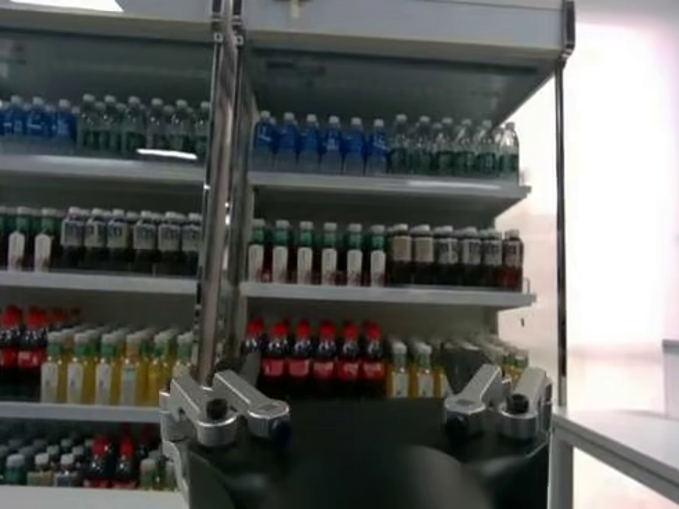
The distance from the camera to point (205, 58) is 1.4 m.
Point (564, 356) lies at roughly 1.2 m from the camera.
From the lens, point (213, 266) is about 1.2 m away.
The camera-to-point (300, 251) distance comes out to 1.4 m.
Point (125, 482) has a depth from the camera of 1.2 m.
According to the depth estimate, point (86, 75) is 1.5 m from the camera.
